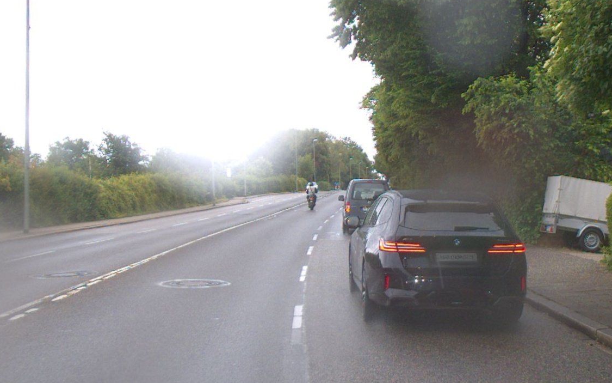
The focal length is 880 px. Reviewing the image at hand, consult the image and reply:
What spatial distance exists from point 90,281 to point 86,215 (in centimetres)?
2990

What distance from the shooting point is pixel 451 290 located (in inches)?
354

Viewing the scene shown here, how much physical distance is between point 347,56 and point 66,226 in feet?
44.8

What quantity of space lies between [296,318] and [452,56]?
733 inches

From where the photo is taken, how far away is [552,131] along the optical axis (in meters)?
22.7

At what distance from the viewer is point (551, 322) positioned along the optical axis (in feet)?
33.1

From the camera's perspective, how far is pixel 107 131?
217ft

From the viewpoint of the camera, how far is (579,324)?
9.12 m

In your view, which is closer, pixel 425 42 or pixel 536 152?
pixel 536 152

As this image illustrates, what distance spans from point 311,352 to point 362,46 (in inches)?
1004

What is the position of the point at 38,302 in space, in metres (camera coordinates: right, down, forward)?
(-3.52, 1.39, 11.84)

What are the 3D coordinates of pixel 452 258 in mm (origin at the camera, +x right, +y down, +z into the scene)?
(1517, 662, 9047)

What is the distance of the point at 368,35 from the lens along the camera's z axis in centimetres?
3368

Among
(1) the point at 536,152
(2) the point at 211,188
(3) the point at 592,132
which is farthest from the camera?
(2) the point at 211,188

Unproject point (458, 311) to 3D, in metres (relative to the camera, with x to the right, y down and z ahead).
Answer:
(1.58, 1.19, 9.07)

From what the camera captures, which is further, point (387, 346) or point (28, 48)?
point (28, 48)

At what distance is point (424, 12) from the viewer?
91.3 feet

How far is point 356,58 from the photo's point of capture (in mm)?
34283

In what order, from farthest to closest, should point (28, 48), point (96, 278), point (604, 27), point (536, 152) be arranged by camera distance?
point (28, 48) → point (536, 152) → point (96, 278) → point (604, 27)

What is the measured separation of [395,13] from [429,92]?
111 inches

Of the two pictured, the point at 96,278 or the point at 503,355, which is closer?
the point at 503,355

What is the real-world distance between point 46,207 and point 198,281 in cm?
2531

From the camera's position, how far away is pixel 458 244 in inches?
356
